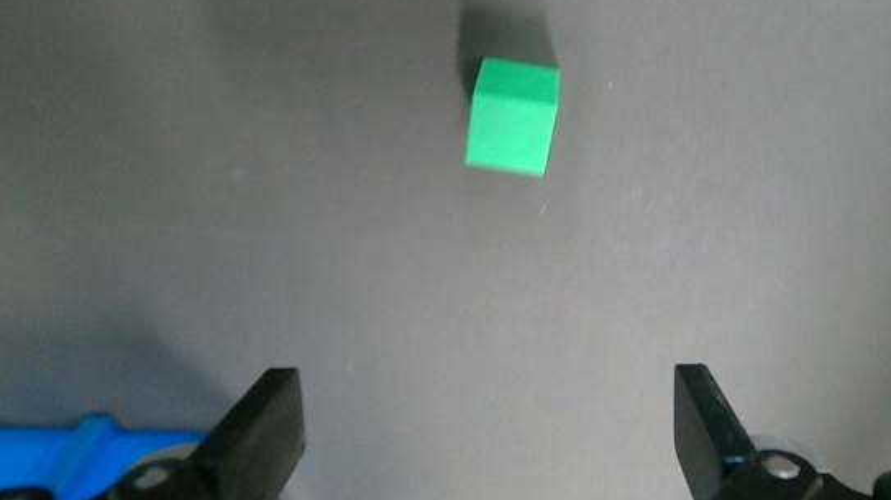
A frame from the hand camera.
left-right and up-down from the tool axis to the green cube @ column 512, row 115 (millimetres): right 3 / up 75
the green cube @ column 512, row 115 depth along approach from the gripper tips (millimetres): 101
